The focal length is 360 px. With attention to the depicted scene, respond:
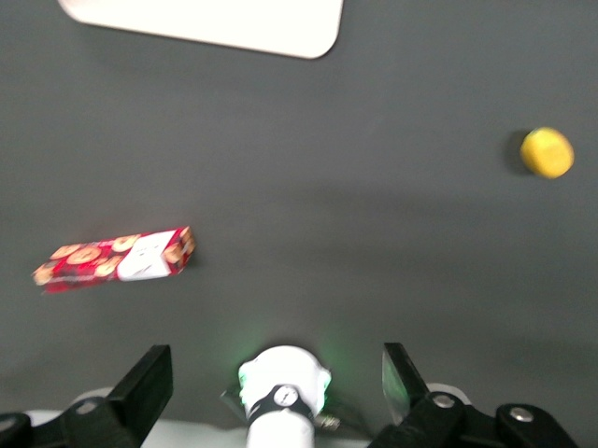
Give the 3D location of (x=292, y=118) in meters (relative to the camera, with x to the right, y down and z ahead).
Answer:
(-0.014, -0.171, 0.557)

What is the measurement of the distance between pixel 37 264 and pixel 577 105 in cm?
94.8

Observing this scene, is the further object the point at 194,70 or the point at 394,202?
the point at 394,202

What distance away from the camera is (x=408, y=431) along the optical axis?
0.085 m

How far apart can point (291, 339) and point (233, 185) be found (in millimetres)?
331

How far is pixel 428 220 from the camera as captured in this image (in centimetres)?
62.0

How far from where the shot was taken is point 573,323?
2.295 ft

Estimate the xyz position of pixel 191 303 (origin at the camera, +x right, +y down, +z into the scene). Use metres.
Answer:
(-0.213, 0.144, 0.695)

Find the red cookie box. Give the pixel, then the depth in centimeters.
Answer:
(114, 259), 58.9 centimeters

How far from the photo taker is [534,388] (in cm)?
76.6

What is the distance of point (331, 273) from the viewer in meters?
0.663

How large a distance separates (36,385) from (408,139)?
35.96 inches

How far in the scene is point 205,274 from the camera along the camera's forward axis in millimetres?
669

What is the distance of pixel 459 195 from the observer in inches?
23.65

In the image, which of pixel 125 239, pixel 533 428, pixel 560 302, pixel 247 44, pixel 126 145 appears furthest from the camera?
pixel 560 302

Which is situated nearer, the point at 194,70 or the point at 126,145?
the point at 194,70

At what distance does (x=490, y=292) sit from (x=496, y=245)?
0.098 meters

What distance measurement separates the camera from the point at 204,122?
1.842 ft
